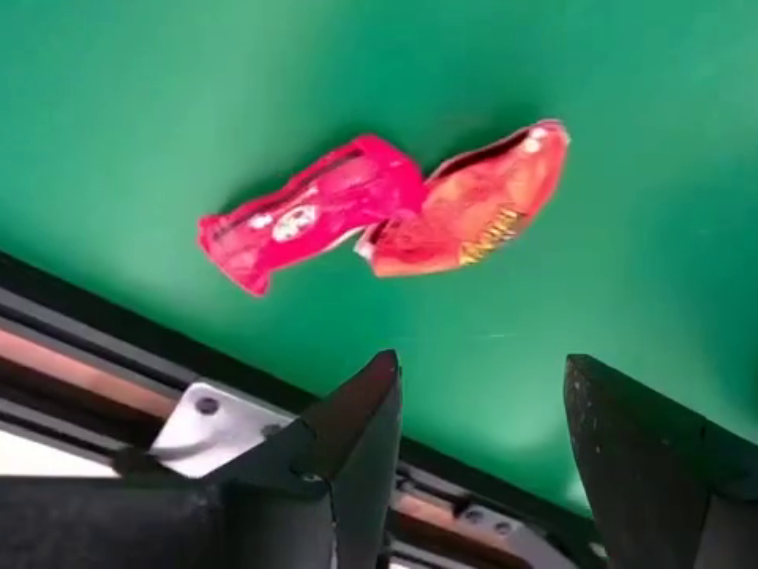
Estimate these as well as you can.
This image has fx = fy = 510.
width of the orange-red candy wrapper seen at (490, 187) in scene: 0.04m
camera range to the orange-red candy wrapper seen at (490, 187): 0.18m
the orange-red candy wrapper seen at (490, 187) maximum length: 0.08m
